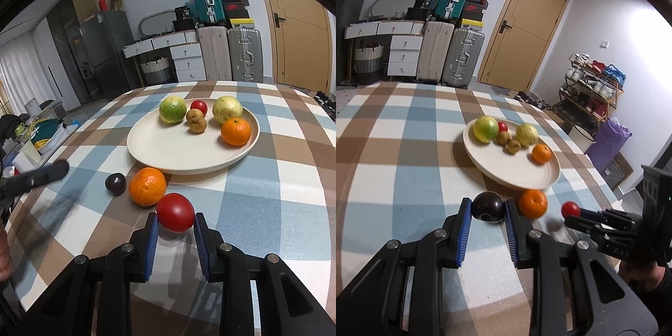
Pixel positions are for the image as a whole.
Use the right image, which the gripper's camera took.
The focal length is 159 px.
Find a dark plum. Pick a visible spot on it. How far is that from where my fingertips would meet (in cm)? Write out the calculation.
Where the fingertips would meet: pixel (487, 203), depth ≈ 13.1 cm
Dark plum: pixel (487, 211), depth ≈ 11.3 cm
Forward = object depth - fingertip depth = 11.3 - 13.1 = -1.8 cm
Right of the fingertips ≈ 0.0 cm
Down from the fingertips ≈ 0.1 cm
Total distance = sqrt(forward^2 + right^2 + down^2) = sqrt((-1.8)^2 + 0.0^2 + 0.1^2) = 1.8 cm
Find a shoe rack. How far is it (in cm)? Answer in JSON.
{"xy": [590, 85], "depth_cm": 120.1}
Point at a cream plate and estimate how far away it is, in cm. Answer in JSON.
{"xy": [513, 170], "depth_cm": 27.5}
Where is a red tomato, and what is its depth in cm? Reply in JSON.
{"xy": [570, 210], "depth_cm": 19.6}
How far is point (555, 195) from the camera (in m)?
0.269
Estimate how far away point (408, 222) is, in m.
0.154
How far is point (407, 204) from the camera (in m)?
0.169
